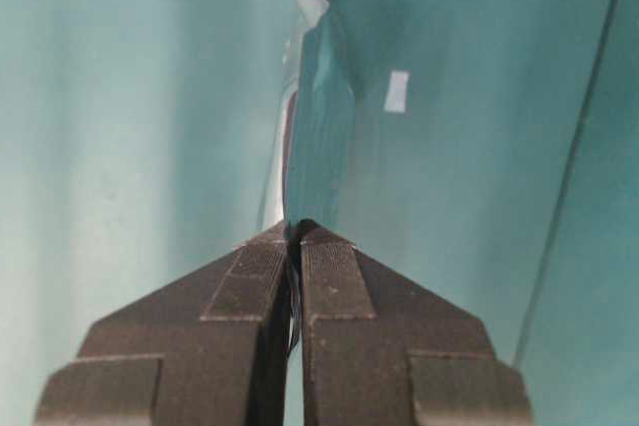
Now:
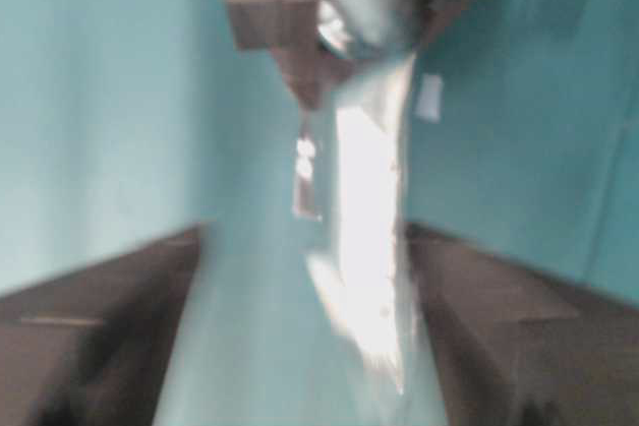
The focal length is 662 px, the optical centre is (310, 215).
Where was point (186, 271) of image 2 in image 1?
on the gripper
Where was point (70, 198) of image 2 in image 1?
[55, 180]
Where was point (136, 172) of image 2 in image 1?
[118, 156]
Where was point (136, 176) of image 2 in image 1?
[118, 160]
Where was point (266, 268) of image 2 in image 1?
hidden
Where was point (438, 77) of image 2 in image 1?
[405, 73]
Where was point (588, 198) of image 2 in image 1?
[547, 190]
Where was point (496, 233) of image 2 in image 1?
[459, 221]
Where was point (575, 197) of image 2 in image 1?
[534, 189]
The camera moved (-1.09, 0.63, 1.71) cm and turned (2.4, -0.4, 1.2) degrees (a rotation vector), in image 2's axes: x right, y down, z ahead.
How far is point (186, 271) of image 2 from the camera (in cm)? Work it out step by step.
In image 1: it moves with the camera, so can't triangulate
Estimated depth ~ 14.0 cm
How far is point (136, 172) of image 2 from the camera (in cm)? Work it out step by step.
In image 1: (118, 156)
Lens distortion: small
With the camera's turn undone = (118, 156) rotated by (-2.4, 0.4, -1.2) degrees = (123, 188)
Parallax in y = 188 - 172 = 16 px
Pixels from centre = 188 - 215 = -27 px
Depth = (focal length * move down - pixels from centre * move ahead) / parallax = (662 * 0.63 - (-27) * 1.71) / 16 = (417.06 - (-46.17)) / 16 = 463.23 / 16 = 29.0 cm
